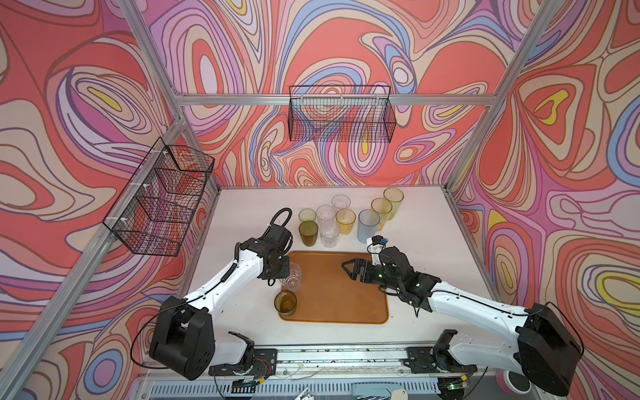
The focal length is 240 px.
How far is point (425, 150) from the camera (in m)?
1.117
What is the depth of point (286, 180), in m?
1.241
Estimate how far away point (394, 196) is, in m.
1.015
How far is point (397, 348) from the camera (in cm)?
78.8
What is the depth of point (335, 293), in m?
0.891
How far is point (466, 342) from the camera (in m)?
0.607
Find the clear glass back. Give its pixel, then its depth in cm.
(339, 201), 112.5 cm
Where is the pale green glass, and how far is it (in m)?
(305, 214), 1.038 m
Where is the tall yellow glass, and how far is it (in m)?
(383, 206), 1.043 m
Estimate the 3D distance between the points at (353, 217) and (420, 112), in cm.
50.0
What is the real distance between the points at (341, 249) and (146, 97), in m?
0.866
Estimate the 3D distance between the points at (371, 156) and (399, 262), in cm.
66.0
